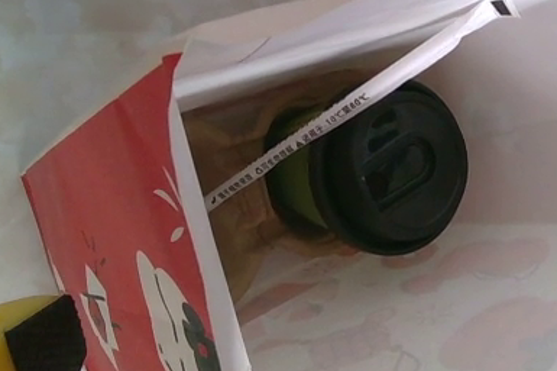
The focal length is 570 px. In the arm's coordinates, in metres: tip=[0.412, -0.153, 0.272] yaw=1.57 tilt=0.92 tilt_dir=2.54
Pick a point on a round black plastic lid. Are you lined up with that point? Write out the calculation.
Round black plastic lid: at (388, 167)
Where the gripper would land, going straight down: (65, 286)
Gap right in the picture ≈ 0.108 m
Gap up in the picture ≈ 0.056 m
Picture right, in the arm's axes = (cos(yaw), sin(yaw)) = (cos(1.57), sin(1.57)) = (0.001, 1.000)
Picture up, in the arm's axes = (-sin(yaw), cos(yaw)) = (-1.000, 0.001)
Move = gap right × picture right + gap up × picture up = 0.108 × (0.001, 1.000) + 0.056 × (-1.000, 0.001) = (-0.056, 0.108) m
Goal = tip + move = (0.412, -0.153) + (-0.056, 0.108) = (0.356, -0.045) m
Length of the move = √((-0.056)² + 0.108²) = 0.122 m
Lined up (within 0.02 m)? 0.122 ≥ 0.02, so no
